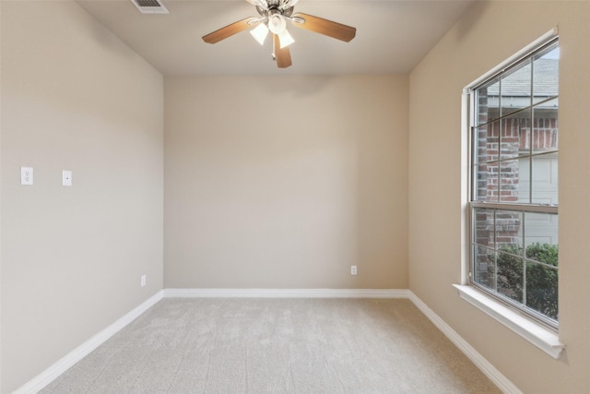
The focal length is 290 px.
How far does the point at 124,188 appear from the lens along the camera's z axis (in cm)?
277

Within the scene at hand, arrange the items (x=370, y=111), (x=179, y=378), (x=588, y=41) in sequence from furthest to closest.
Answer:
1. (x=370, y=111)
2. (x=179, y=378)
3. (x=588, y=41)

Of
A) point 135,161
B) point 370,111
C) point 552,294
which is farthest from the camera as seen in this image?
point 370,111

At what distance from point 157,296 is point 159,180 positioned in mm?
1358

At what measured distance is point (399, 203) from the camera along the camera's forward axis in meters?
3.47

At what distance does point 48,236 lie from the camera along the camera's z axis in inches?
76.2

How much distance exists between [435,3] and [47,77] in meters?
2.80

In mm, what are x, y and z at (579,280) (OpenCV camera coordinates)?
(1324, 386, 1335)

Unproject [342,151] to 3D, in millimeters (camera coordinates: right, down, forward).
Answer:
(573, -545, 3459)

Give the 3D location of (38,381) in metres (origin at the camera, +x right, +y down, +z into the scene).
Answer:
(-1.65, 1.18, 1.84)

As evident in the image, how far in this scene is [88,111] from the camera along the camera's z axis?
2287mm

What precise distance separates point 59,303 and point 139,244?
1.02m

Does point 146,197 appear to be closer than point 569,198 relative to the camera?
No

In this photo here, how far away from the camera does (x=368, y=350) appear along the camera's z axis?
2289 millimetres

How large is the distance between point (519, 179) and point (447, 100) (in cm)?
103

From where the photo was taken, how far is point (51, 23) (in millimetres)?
1953

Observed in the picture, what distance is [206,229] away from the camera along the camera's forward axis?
3480mm

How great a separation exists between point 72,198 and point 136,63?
1.58 meters

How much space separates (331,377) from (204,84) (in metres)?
3.29

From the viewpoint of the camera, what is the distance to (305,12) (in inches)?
87.9

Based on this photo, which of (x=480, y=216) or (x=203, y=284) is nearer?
(x=480, y=216)

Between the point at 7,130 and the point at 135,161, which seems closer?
the point at 7,130

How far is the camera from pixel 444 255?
260 centimetres
